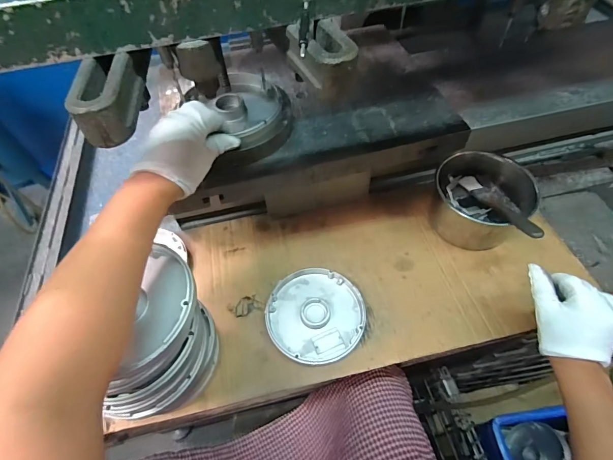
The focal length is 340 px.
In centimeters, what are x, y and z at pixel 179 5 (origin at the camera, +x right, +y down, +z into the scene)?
(-7.7, -13.6, 20.9)

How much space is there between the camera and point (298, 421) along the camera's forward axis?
2.206 feet

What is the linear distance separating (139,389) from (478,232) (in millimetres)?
494

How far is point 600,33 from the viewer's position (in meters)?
0.697

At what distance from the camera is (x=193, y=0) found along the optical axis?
0.683 ft

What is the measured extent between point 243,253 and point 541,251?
19.10 inches

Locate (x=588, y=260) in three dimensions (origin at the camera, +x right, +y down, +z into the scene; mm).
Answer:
(447, 48, 546)

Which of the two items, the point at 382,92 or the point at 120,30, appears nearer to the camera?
the point at 120,30

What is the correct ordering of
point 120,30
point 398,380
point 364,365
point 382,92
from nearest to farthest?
1. point 120,30
2. point 364,365
3. point 382,92
4. point 398,380

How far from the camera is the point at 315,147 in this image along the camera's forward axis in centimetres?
47.0

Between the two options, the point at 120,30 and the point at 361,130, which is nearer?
the point at 120,30

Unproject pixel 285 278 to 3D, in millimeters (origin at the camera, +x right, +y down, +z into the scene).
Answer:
(-32, 75, 535)

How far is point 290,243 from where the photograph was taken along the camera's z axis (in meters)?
0.585

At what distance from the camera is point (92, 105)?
0.193m

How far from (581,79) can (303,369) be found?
807 millimetres

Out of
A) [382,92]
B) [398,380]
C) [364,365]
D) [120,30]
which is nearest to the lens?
[120,30]

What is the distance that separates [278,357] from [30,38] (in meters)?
0.419

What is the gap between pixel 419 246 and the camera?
571 millimetres

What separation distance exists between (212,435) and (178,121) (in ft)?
3.663

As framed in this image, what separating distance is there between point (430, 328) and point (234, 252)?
1.076 ft

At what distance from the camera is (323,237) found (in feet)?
1.929

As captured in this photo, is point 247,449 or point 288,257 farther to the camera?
point 247,449

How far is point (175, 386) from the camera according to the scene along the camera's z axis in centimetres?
36.0
